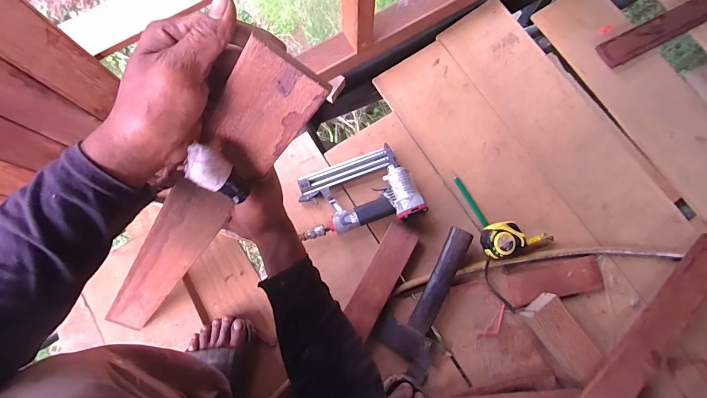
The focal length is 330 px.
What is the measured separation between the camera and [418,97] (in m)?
0.76

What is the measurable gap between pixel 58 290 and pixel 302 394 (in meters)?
0.25

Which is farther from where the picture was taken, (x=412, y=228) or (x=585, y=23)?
(x=585, y=23)

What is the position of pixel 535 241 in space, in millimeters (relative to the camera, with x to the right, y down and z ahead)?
(374, 87, 674)

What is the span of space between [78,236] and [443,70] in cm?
75.4

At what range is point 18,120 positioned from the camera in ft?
1.37

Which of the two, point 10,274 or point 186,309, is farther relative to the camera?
point 186,309

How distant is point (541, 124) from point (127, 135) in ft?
2.66

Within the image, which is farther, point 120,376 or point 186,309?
point 186,309

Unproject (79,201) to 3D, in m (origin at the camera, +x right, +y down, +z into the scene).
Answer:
(-0.190, 0.002, 0.227)

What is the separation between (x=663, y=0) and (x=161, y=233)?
1212 mm

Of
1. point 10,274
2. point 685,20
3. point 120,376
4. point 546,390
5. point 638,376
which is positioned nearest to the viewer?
point 10,274

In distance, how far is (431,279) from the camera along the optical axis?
0.65 meters

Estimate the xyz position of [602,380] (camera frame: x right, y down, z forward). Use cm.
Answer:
(42.0, 30.5, 55.3)

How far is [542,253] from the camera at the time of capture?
67.1 centimetres

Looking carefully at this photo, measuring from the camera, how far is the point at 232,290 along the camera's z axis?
676 mm

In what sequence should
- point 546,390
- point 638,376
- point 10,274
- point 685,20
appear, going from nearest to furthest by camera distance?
point 10,274 < point 638,376 < point 546,390 < point 685,20

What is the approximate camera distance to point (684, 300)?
0.60 metres

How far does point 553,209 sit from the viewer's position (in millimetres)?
701

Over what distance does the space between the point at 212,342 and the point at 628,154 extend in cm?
97.4

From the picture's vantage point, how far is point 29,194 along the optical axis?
0.723ft

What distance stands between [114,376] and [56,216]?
160 mm

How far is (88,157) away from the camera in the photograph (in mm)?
223
